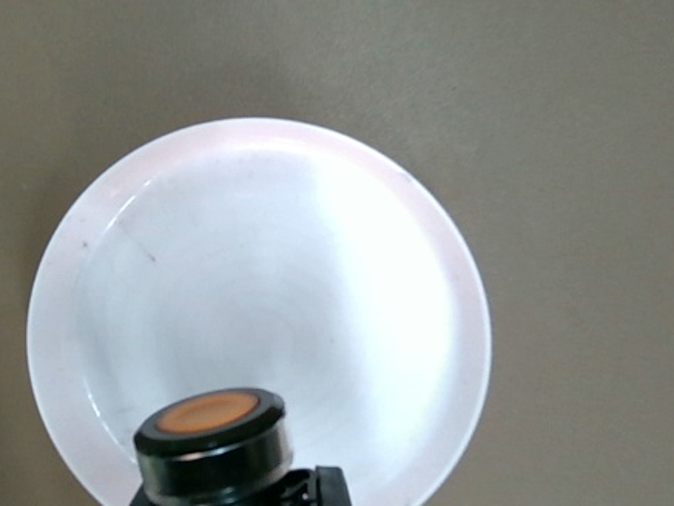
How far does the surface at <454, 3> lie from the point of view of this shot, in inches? 9.5 inches.
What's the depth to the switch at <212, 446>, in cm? 12.1 centimetres.
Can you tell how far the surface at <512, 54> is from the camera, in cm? 24.5 centimetres.
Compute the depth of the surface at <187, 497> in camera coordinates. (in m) 0.121 metres.
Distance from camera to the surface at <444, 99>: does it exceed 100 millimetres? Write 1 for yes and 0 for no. 1
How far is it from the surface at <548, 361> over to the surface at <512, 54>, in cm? 12.8 centimetres.
